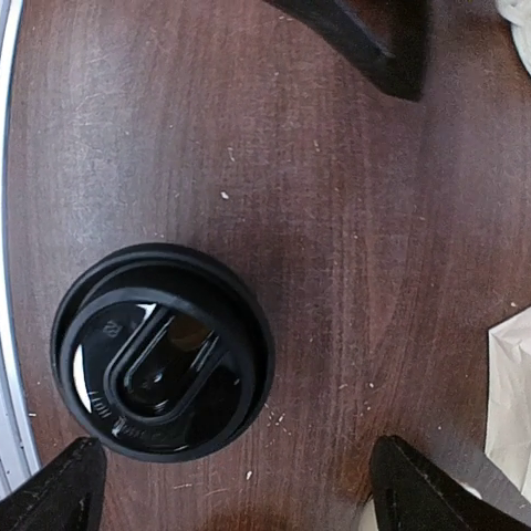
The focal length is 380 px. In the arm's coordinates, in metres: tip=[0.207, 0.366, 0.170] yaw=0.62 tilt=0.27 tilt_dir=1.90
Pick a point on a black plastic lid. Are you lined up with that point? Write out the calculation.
Black plastic lid: pixel (164, 343)
Going straight down, the gripper lands at: (230, 406)
Gap right in the picture: about -0.021 m
Gap up in the picture: about 0.025 m
Picture right, in the arm's axes = (cos(yaw), sin(yaw)) = (cos(0.62), sin(0.62)) = (0.814, 0.581)
Picture up, in the arm's axes = (-sin(yaw), cos(yaw)) = (-0.581, 0.814)
Move = gap right * picture right + gap up * picture up = -0.021 * (0.814, 0.581) + 0.025 * (-0.581, 0.814) = (-0.032, 0.008) m
Target = tip + move = (0.207, 0.366) + (-0.032, 0.008) = (0.175, 0.374) m
Length of the move = sqrt((-0.032)^2 + 0.008^2) = 0.033 m
Lined up (within 0.02 m)? 0.033 >= 0.02, so no
